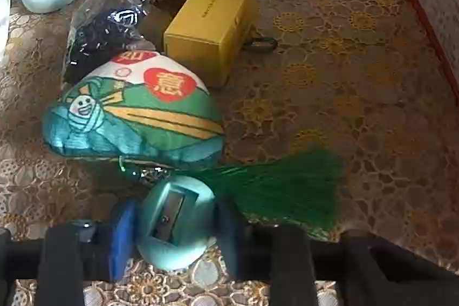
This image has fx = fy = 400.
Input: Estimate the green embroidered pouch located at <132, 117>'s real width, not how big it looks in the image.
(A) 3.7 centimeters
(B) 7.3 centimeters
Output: (B)
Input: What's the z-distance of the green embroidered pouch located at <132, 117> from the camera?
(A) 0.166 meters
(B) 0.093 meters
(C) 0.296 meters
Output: (A)
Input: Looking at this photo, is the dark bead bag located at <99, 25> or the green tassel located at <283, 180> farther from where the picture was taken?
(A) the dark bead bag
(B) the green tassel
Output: (A)
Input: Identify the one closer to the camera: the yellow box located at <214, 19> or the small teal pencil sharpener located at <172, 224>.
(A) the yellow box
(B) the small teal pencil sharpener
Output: (B)
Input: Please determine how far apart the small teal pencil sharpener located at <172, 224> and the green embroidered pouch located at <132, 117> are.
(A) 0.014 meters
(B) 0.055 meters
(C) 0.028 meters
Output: (B)
